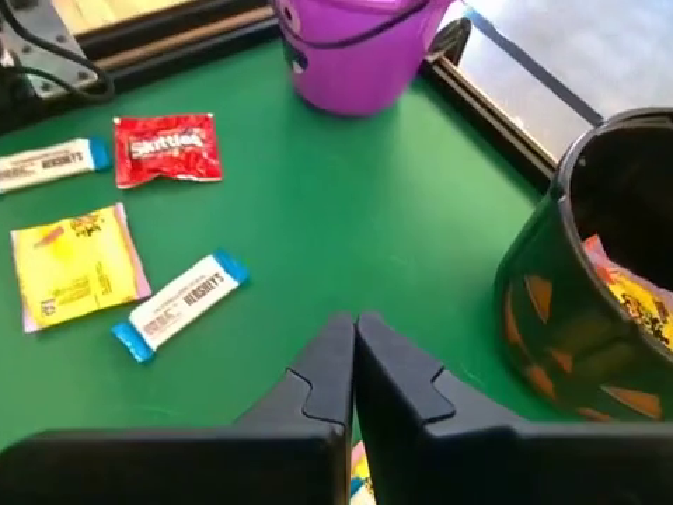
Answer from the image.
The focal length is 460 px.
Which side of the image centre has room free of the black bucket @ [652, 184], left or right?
left
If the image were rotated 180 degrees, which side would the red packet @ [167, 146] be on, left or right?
right
